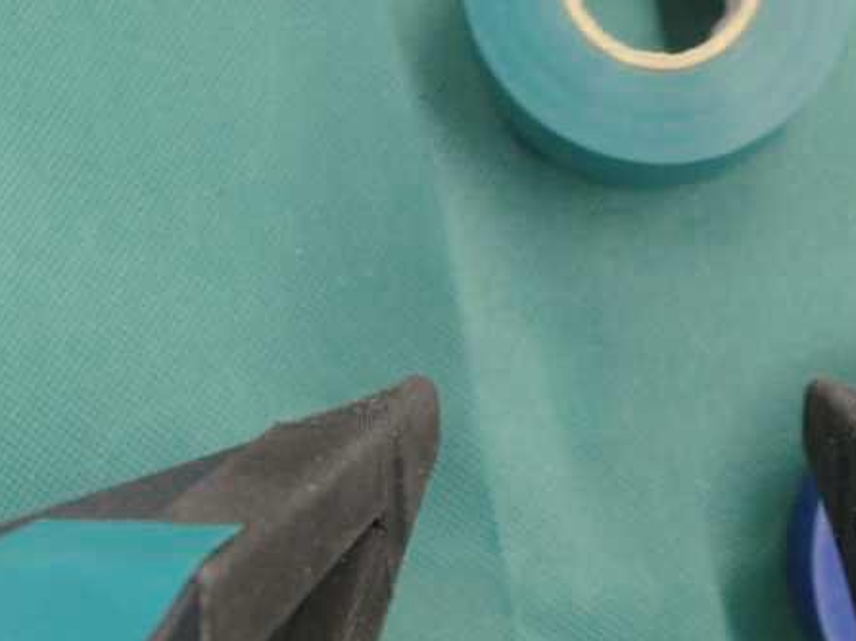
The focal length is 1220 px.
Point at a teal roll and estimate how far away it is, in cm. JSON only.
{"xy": [622, 114], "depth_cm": 21.4}
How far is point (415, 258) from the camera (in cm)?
22.5
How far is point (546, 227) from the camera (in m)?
0.229
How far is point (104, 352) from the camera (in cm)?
21.8
